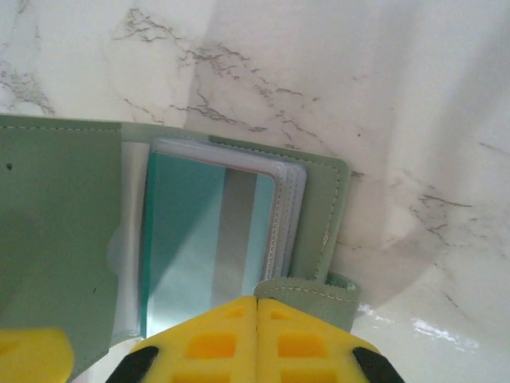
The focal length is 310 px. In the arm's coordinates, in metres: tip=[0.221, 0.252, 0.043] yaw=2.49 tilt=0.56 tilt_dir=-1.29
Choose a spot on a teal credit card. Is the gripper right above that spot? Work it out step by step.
Teal credit card: pixel (208, 211)
Where the gripper would land: (290, 283)
Offset right in the picture ≈ -0.026 m
Offset up in the picture ≈ 0.028 m
Picture right, in the arm's axes = (cos(yaw), sin(yaw)) = (cos(2.49), sin(2.49)) = (-0.795, 0.606)
Picture up, in the arm's axes = (-sin(yaw), cos(yaw)) = (-0.606, -0.795)
Move = offset right * picture right + offset up * picture up = -0.026 * (-0.795, 0.606) + 0.028 * (-0.606, -0.795) = (0.004, -0.038) m
Goal = tip + move = (0.221, 0.252) + (0.004, -0.038) = (0.225, 0.214) m
Length of the move = sqrt(0.004^2 + (-0.038)^2) = 0.038 m
Lined up (within 0.02 m)? 0.038 >= 0.02, so no
